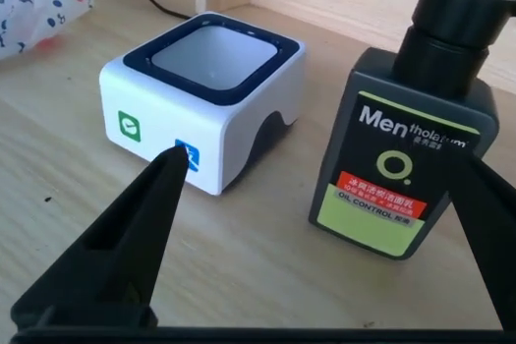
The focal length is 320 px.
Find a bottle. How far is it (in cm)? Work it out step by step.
Pixel: (418, 106)
Edge pixels: (354, 68), (489, 146)
Size in pixels = √((489 - 354)² + (146 - 68)²) = 156 px
Real size ≈ 6.1 cm
Depth = focal length · real size / size in pixels = 320 · 6.1 / 156 = 12.5 cm
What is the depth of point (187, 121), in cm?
17.0
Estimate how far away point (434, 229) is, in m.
0.202
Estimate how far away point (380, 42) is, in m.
0.431
